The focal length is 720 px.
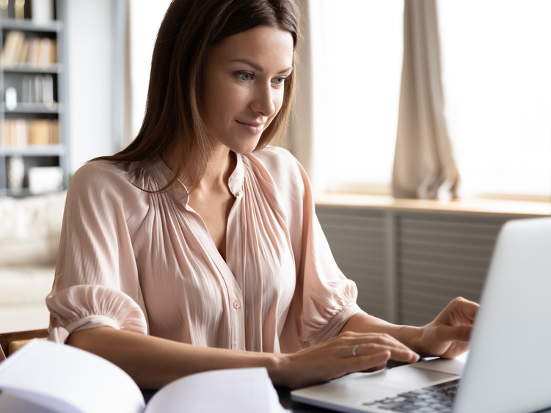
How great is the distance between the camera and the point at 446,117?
3.55m

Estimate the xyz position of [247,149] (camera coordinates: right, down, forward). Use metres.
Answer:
(-0.05, -0.10, 1.28)

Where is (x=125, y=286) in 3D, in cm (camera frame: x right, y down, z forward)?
(-25, 13, 120)

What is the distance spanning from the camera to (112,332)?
3.40 ft

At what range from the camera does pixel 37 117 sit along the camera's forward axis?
653 centimetres

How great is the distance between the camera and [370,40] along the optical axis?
4.26 metres

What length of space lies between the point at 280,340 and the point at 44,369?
0.82 m

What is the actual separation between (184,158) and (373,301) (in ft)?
8.42

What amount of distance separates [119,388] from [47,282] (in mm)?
3236

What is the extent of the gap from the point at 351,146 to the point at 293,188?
9.89 feet

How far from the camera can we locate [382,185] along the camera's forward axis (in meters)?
4.27

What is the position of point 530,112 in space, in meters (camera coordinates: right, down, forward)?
(1.21, -0.45, 3.40)

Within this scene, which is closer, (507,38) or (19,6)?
(507,38)

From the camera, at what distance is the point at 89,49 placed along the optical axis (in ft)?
21.6

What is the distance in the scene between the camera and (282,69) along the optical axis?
124 centimetres

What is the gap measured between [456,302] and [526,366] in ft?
0.94

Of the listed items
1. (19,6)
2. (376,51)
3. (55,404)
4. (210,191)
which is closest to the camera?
(55,404)

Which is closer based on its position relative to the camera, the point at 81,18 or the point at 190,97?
the point at 190,97

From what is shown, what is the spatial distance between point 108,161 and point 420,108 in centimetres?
262

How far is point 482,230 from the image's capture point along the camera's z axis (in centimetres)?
309

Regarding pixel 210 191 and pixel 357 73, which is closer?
pixel 210 191

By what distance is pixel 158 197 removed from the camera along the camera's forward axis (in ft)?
4.25

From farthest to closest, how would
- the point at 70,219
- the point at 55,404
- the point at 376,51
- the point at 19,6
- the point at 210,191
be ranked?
1. the point at 19,6
2. the point at 376,51
3. the point at 210,191
4. the point at 70,219
5. the point at 55,404
